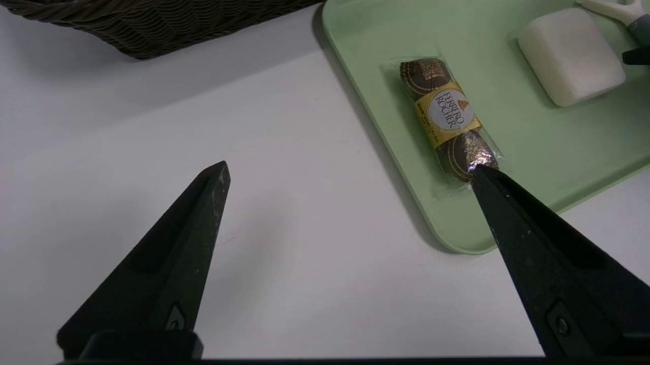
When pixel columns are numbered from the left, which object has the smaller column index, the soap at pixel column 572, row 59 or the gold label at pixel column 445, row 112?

the gold label

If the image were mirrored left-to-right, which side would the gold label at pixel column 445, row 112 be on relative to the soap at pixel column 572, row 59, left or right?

right

